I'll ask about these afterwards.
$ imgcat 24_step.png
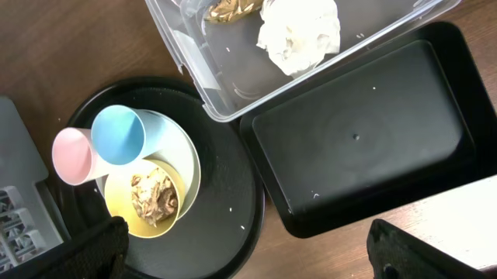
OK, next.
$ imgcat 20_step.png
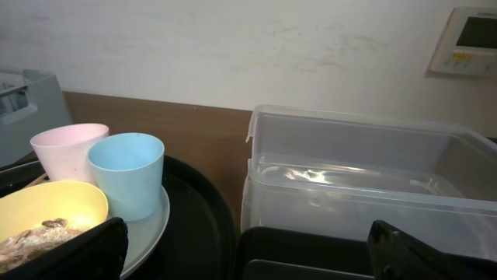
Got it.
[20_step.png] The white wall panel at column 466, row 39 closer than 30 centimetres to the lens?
no
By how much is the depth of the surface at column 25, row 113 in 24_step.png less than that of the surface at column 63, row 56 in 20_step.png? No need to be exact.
15 centimetres
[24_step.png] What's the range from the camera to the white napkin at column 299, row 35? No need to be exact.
31 centimetres
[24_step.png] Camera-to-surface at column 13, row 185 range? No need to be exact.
40 centimetres
